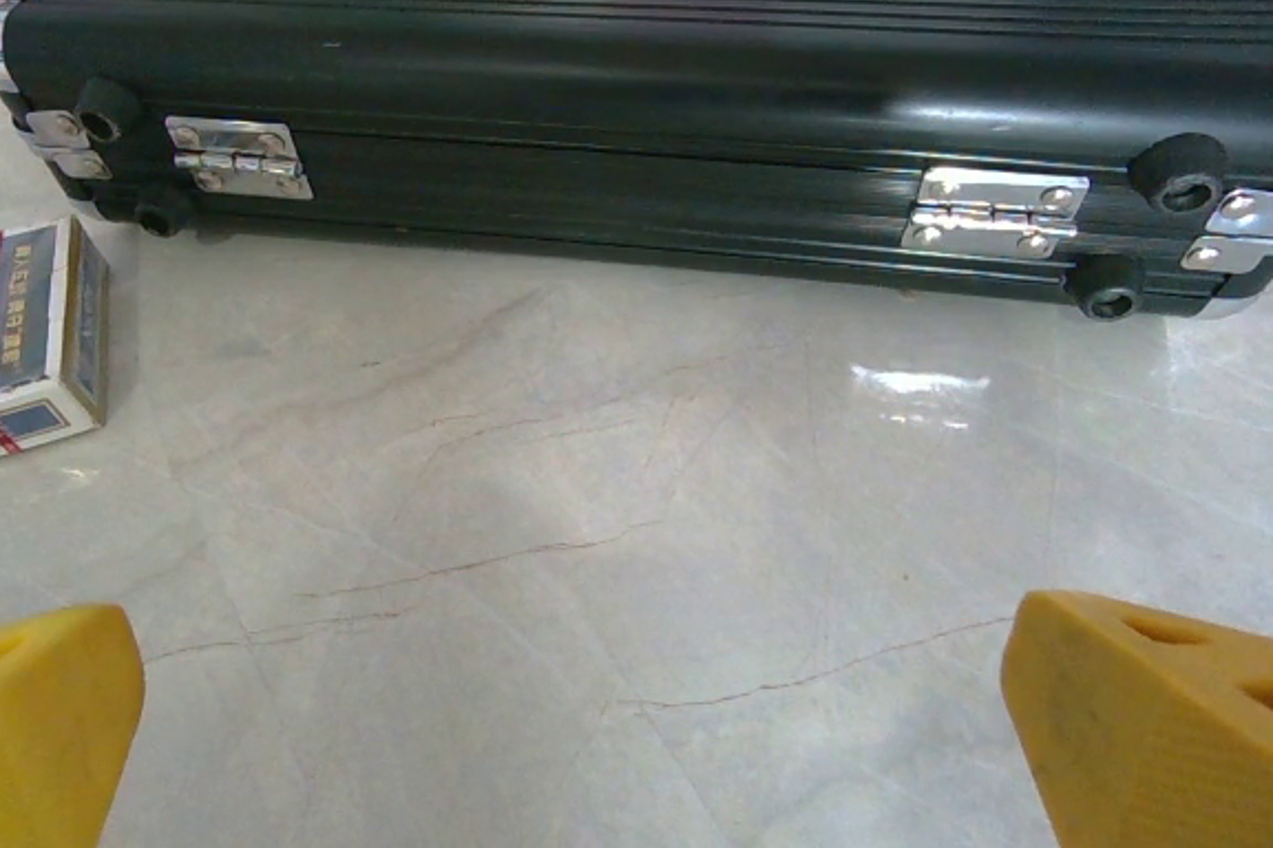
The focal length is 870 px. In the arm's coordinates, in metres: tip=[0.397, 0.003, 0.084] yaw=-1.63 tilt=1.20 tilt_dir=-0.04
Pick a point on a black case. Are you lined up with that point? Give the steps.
Black case: at (891, 36)
Going straight down, the gripper lands at: (589, 815)
Offset right in the image ≈ 0.068 m
Offset up in the image ≈ 0.126 m
Image right, in the arm's axes = (cos(yaw), sin(yaw)) = (cos(-1.63), sin(-1.63)) = (-0.059, -0.998)
Image up, in the arm's axes = (-sin(yaw), cos(yaw)) = (0.998, -0.059)
Move = offset right * image right + offset up * image up = 0.068 * (-0.059, -0.998) + 0.126 * (0.998, -0.059) = (0.122, -0.075) m
Goal = tip + move = (0.397, 0.003) + (0.122, -0.075) = (0.519, -0.072) m
Distance to move = sqrt(0.122^2 + (-0.075)^2) = 0.143 m
Lined up (within 0.02 m)? 0.143 >= 0.02, so no
